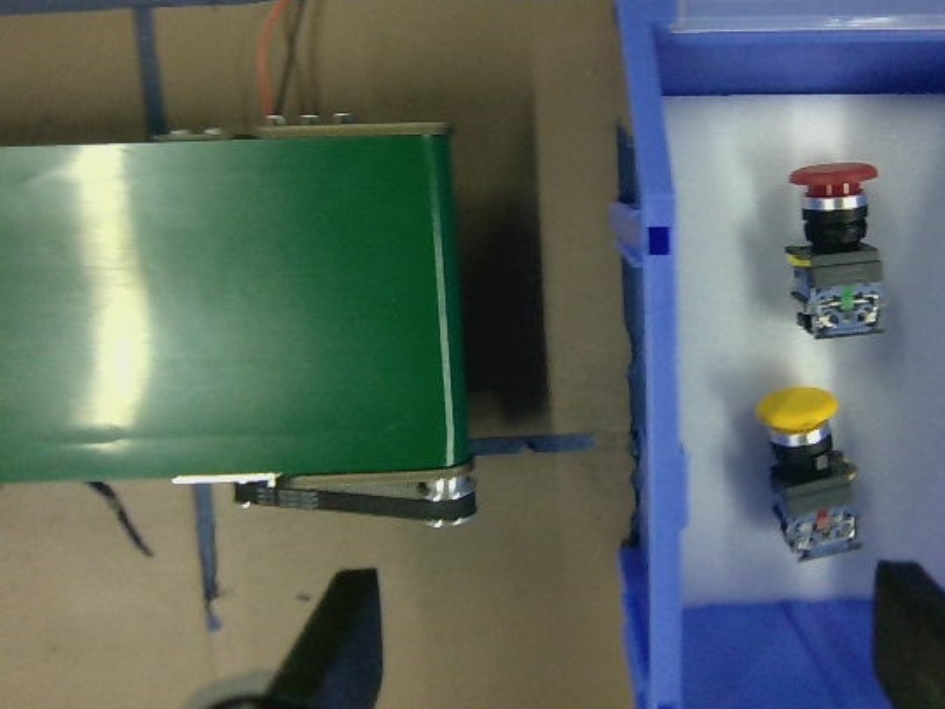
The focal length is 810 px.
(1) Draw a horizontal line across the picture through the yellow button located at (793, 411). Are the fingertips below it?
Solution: Yes.
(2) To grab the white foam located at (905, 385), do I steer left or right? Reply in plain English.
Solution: To bring the tool in line with the white foam located at (905, 385), nudge it right.
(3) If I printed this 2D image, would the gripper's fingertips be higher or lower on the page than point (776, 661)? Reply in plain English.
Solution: The gripper's fingertips are higher in the 2D image.
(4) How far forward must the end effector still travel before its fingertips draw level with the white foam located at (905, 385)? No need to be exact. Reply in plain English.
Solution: For the fingertips to be even with the white foam located at (905, 385), the arm must advance 25 centimetres.
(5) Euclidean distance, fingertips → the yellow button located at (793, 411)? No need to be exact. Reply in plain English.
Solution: The gap between the jaw tips and the yellow button located at (793, 411) is about 24 centimetres.
